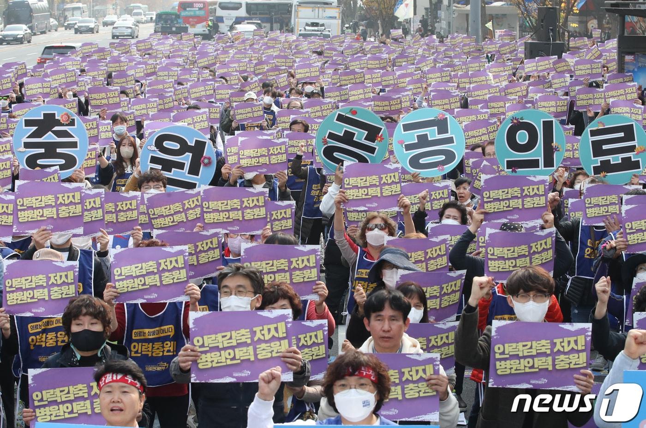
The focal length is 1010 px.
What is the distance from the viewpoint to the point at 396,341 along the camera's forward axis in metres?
5.28

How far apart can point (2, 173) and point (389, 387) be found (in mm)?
6733

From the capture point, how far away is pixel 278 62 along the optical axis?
26.4m

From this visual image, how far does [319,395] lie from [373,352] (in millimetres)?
447

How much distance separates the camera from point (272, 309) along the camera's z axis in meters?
5.40

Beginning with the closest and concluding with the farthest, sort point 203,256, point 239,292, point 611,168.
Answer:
point 239,292 → point 203,256 → point 611,168

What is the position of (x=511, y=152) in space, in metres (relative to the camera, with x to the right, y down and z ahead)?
(1.78, -0.58, 9.48)

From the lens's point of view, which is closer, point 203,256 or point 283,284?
point 283,284

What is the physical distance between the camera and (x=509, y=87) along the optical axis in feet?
56.7

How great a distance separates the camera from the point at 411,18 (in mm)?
64938

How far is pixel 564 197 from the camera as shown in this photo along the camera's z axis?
9.66 metres

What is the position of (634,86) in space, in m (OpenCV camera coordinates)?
(4.85, -1.98, 15.72)

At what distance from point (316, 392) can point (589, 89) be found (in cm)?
1151

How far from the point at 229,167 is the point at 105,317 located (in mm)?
4029

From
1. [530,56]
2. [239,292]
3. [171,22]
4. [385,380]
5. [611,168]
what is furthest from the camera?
[171,22]

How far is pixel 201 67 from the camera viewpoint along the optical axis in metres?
26.7

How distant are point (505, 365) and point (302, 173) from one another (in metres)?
5.93

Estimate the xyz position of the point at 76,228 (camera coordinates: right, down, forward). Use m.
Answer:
(-1.86, 0.11, 7.59)

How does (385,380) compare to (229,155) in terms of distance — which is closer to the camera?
(385,380)

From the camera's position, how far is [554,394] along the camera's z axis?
212 inches

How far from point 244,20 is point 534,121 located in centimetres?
5257

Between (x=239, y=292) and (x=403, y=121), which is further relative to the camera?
(x=403, y=121)

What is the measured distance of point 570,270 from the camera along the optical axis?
855 cm
